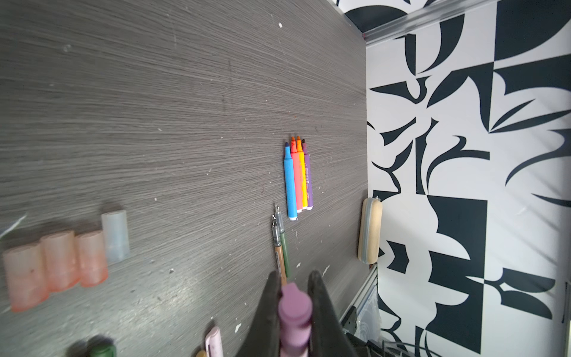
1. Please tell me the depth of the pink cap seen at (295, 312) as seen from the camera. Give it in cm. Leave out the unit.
6.6
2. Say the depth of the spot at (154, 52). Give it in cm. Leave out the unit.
19.0
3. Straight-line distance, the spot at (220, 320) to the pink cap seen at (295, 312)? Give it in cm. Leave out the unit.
24.5
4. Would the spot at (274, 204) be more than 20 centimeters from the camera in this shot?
yes
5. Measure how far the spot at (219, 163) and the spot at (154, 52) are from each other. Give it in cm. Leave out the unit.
12.0
